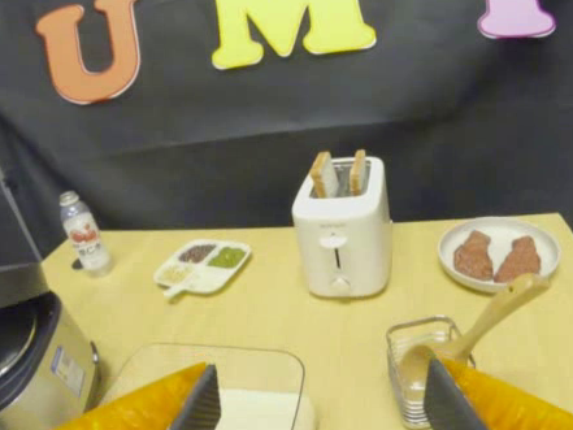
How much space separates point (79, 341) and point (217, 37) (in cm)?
72.6

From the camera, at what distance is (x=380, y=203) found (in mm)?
571

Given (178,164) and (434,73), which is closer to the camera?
(434,73)

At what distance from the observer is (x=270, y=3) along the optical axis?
788 millimetres

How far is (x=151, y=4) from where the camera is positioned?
2.655 ft

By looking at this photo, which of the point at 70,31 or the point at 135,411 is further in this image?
the point at 70,31

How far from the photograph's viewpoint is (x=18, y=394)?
302 mm

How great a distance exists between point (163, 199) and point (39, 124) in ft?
1.379

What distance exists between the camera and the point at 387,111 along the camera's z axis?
0.821 m

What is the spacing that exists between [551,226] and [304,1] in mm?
709

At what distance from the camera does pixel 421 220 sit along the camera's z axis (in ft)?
2.971

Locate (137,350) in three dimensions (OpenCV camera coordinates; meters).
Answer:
(-0.228, 0.230, 0.578)

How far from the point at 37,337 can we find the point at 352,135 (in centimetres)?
71.6

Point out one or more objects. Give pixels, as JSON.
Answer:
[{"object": "clear chopstick holder", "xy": [417, 368]}]

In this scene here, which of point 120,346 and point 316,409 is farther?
point 120,346

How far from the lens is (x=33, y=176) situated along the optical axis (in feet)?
3.408

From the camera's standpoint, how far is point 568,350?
15.83 inches

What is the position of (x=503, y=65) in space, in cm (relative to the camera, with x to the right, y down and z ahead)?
(43.0, -34.1, 71.3)
